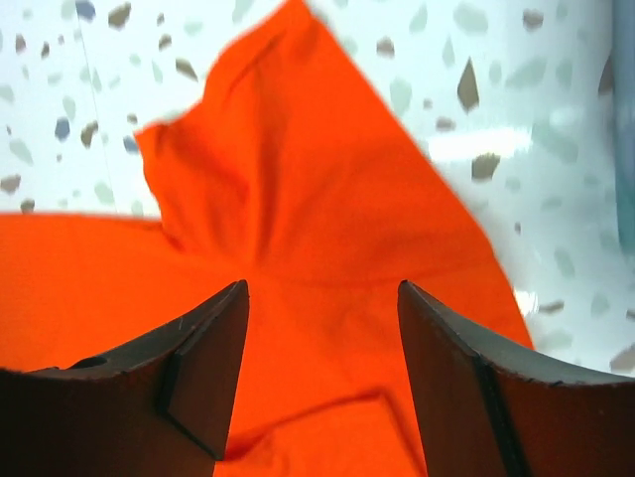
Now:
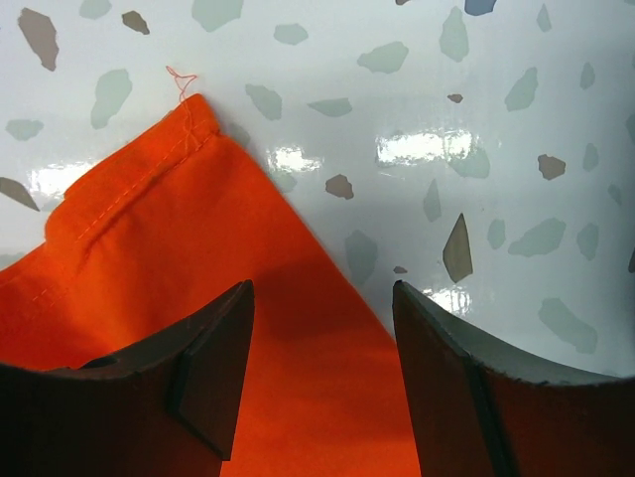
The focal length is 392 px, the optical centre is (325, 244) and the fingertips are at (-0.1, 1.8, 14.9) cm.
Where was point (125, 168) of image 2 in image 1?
[252, 40]
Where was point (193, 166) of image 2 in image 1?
[293, 36]
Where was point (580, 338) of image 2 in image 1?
[565, 152]
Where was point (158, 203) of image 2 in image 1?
[272, 61]
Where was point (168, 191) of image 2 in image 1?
[278, 53]
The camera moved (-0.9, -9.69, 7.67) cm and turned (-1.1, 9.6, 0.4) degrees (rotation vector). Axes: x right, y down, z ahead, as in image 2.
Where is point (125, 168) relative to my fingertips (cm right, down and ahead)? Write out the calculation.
In image 1: (252, 40)
Lens distortion: small
Without the rotation = (252, 40) rotated by (1.1, -9.6, -0.4) degrees = (178, 21)
Shift in y = 21 - 168 = -147 px
Pixels from centre = 21 - 244 = -223 px
Depth = (focal length * move down - pixels from centre * move ahead) / shift = (392 * (-9.69) - (-223) * 7.67) / (-147) = (-3798.48 - (-1710.41)) / (-147) = -2088.07 / (-147) = 14.2 cm
Right of the camera = (x - centre x) * depth / focal length = (125 - 325) * 14.2 / 392 = -7.2 cm
Down from the camera = (y - centre y) * depth / focal length = (168 - 244) * 14.2 / 392 = -2.8 cm
Offset = (right, down, depth) - fingertips = (-7.2, -2.8, 14.2) - (-0.1, 1.8, 14.9) = (-7.1, -4.6, -0.7) cm
Between the fingers? no
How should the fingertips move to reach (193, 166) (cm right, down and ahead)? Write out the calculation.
In image 1: (293, 36)
Lens distortion: small
Without the rotation = (293, 36) rotated by (1.1, -9.6, -0.4) degrees = (223, 21)
Shift in y = 21 - 166 = -145 px
Pixels from centre = 21 - 244 = -223 px
Depth = (focal length * move down - pixels from centre * move ahead) / shift = (392 * (-9.69) - (-223) * 7.67) / (-145) = (-3798.48 - (-1710.41)) / (-145) = -2088.07 / (-145) = 14.4 cm
Right of the camera = (x - centre x) * depth / focal length = (193 - 325) * 14.4 / 392 = -4.8 cm
Down from the camera = (y - centre y) * depth / focal length = (166 - 244) * 14.4 / 392 = -2.9 cm
Offset = (right, down, depth) - fingertips = (-4.8, -2.9, 14.4) - (-0.1, 1.8, 14.9) = (-4.7, -4.7, -0.5) cm
Between the fingers? no
